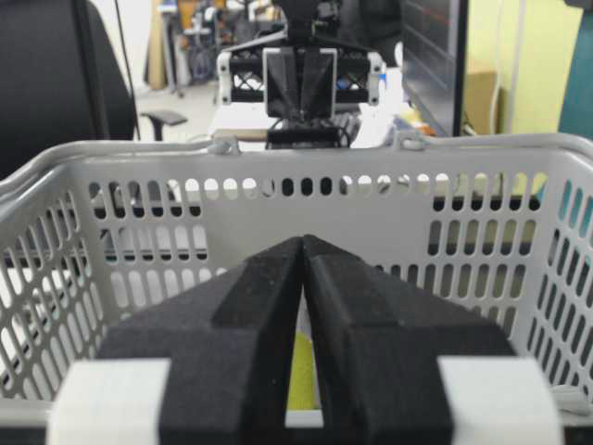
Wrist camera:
**Question:** Check which of the surface at (523, 146) and the surface at (170, 334) is farther from the camera. Tell me briefly.
**Answer:** It's the surface at (523, 146).

**Question:** what's the real distance the surface at (51, 17) to the surface at (203, 413)
Tell me briefly.
**Answer:** It comes to 144.0 cm.

**Question:** Which one is less deep in the scene, the surface at (203, 413) or the surface at (234, 277)? Tell me briefly.
**Answer:** The surface at (203, 413), I think.

**Question:** Please tell me the depth of the surface at (460, 94) as seen from the camera. Tell me briefly.
**Answer:** Depth: 104.8 cm.

**Question:** What depth does the camera see the surface at (392, 387) at? Tell me briefly.
**Answer:** Depth: 7.8 cm.

